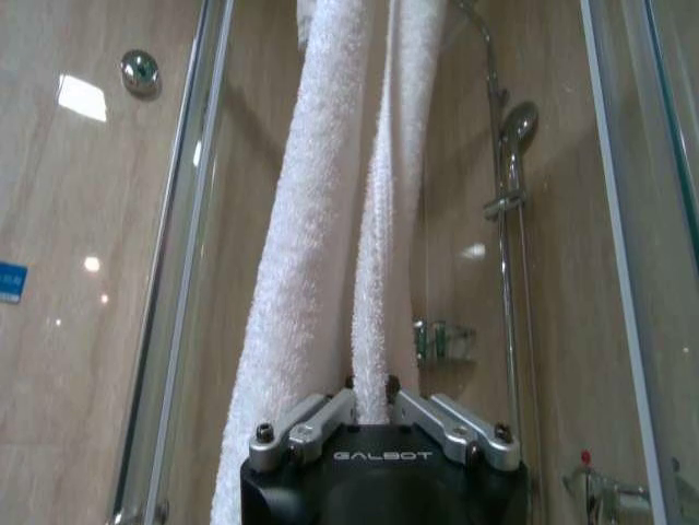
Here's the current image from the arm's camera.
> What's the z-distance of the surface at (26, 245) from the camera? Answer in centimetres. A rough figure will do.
Seen from the camera, the surface at (26, 245) lies at a depth of 77 cm.
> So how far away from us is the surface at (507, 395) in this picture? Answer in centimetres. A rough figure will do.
From the viewpoint of this photo, the surface at (507, 395) is 91 cm away.
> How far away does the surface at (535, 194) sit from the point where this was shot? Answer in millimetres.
The surface at (535, 194) is at a depth of 954 mm.
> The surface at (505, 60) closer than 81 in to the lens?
yes
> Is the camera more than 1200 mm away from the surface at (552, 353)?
no
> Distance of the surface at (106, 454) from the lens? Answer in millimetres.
In this image, the depth of the surface at (106, 454) is roughly 759 mm.
